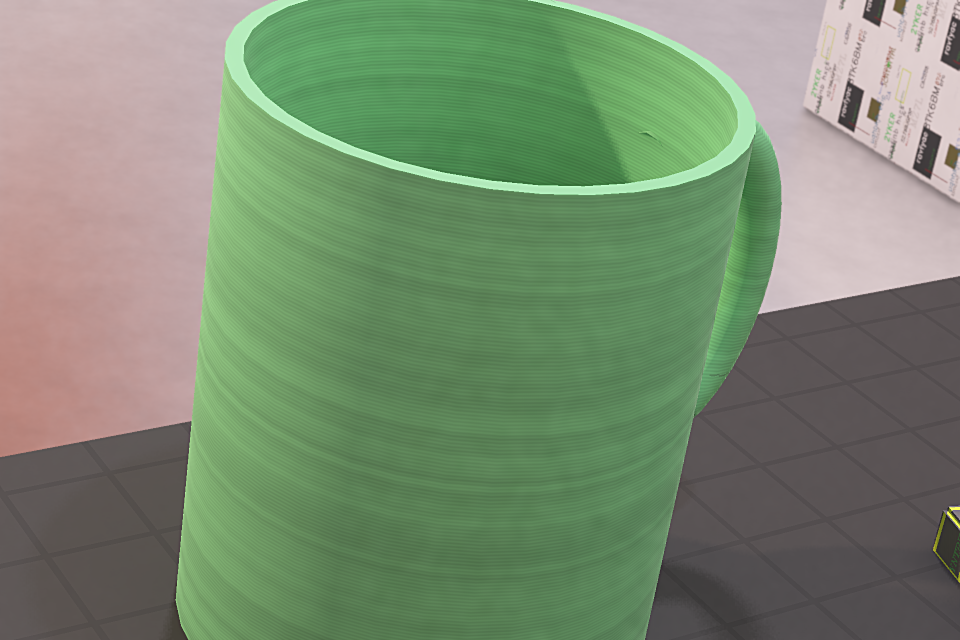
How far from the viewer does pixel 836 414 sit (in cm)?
49.6

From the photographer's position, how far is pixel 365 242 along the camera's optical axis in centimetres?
32.6

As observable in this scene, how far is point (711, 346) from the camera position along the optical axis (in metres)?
0.429

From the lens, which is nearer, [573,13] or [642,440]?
[642,440]

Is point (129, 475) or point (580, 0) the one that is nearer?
point (129, 475)

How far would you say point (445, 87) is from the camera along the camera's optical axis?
0.402m

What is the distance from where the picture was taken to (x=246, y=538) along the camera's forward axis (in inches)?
14.28

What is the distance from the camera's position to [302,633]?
362mm

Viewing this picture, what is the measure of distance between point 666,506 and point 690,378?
27mm

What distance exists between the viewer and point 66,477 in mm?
429

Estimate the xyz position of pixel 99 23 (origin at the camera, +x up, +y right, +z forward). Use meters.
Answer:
(0.400, -0.513, 2.895)

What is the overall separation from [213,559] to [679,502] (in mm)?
119

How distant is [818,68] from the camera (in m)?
2.948

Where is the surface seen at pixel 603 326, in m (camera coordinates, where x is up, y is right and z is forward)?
(-0.001, 0.019, 0.335)

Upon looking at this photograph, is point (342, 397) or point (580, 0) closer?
point (342, 397)

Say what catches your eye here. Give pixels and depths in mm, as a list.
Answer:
- mug (461, 318): 328 mm

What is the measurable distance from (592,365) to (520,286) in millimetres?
20

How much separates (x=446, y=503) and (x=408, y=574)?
0.015 m
